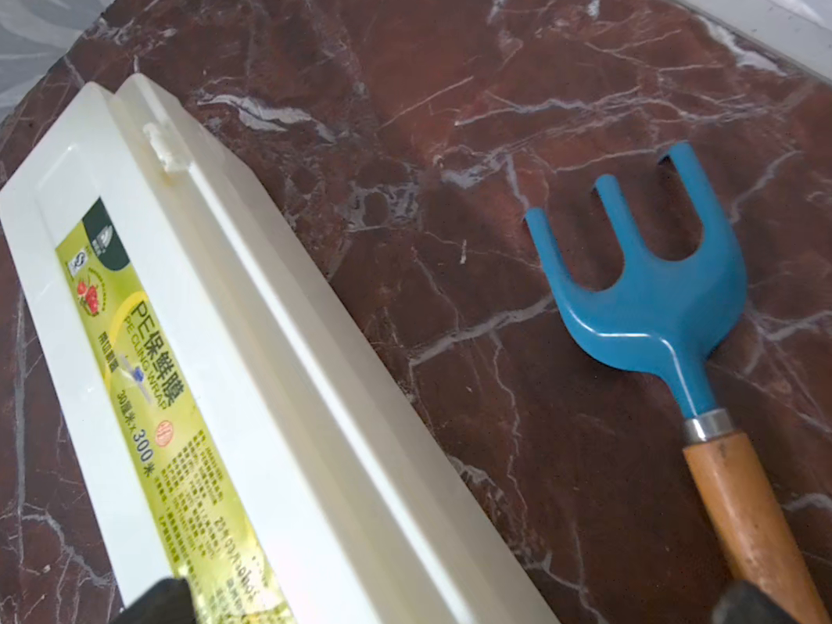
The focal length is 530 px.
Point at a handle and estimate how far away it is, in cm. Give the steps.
Pixel: (765, 560)
Opposite edges: (731, 568), (793, 540)
Size in pixels = √((793 - 731)² + (568 - 540)²) = 68 px
Real size ≈ 2.1 cm
Depth = focal length · real size / size in pixels = 530 · 2.1 / 68 = 16.4 cm
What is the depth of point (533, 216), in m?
0.23
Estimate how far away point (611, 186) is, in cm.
22.2
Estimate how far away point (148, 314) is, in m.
0.19
